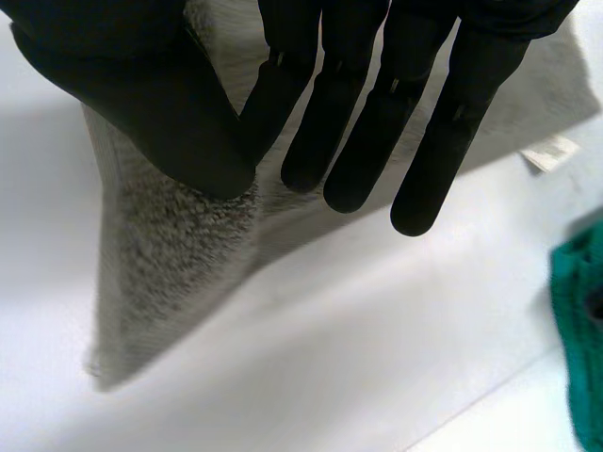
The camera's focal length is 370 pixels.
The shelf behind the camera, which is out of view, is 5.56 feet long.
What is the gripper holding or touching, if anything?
The black fingers appear to be touching a grey, fuzzy cloth.
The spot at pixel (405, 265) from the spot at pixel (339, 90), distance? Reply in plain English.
Going straight from the spot at pixel (405, 265) to the spot at pixel (339, 90) covers 130 mm.
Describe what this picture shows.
A black robotic hand is over a grey cloth on a white surface, with part of a green item at the right edge.
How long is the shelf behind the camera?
The shelf is 5.56 feet long.
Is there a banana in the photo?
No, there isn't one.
